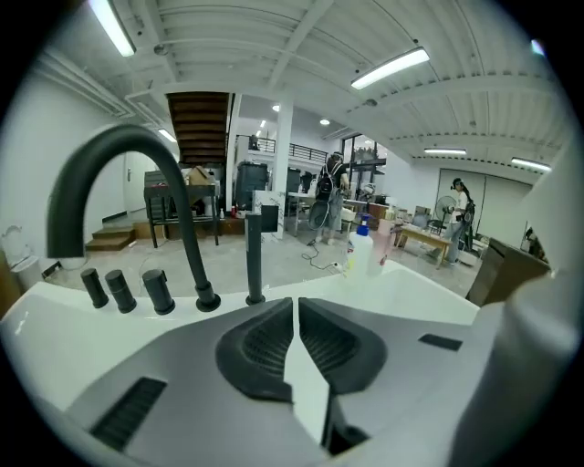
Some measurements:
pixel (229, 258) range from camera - 153.0 cm
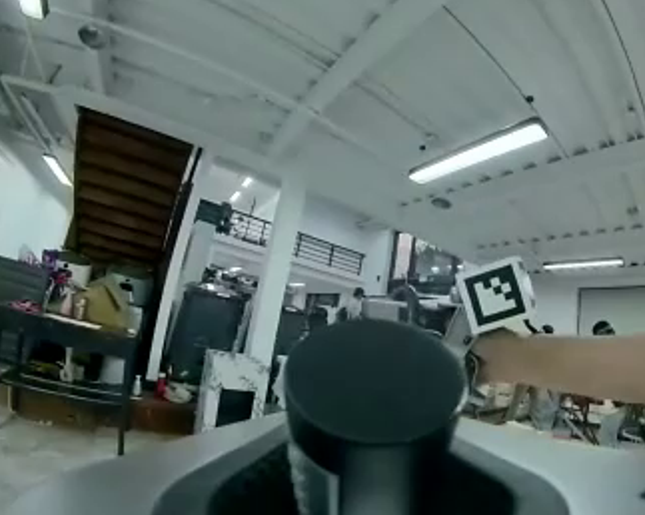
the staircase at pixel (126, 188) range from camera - 315.7 cm
